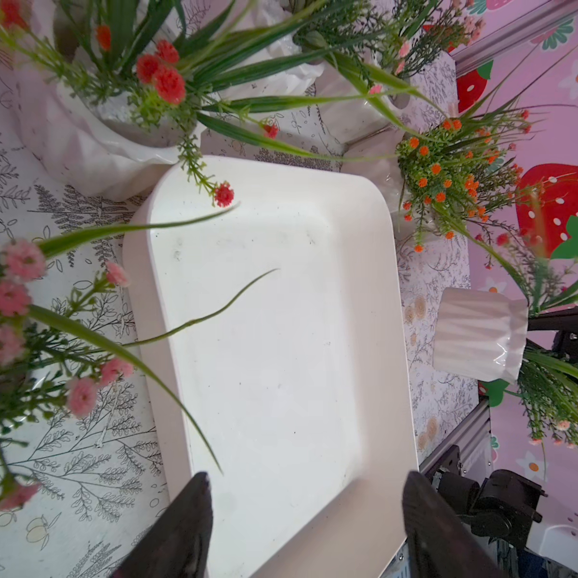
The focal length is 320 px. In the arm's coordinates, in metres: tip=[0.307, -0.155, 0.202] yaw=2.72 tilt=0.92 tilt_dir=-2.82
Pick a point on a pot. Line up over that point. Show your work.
Pot: at (482, 326)
Where the gripper would land: (127, 397)
Gap right in the picture ≈ 0.284 m
Gap up in the picture ≈ 0.046 m
Picture right, in the arm's axes = (cos(yaw), sin(yaw)) = (cos(2.72), sin(2.72)) = (-0.912, 0.409)
Picture up, in the arm's axes = (-sin(yaw), cos(yaw)) = (-0.409, -0.912)
Move = gap right * picture right + gap up * picture up = 0.284 * (-0.912, 0.409) + 0.046 * (-0.409, -0.912) = (-0.278, 0.074) m
Goal = tip + move = (0.307, -0.155) + (-0.278, 0.074) = (0.029, -0.081) m
Length of the move = sqrt((-0.278)^2 + 0.074^2) = 0.288 m
Lined up already (within 0.02 m)? 0.288 >= 0.02, so no
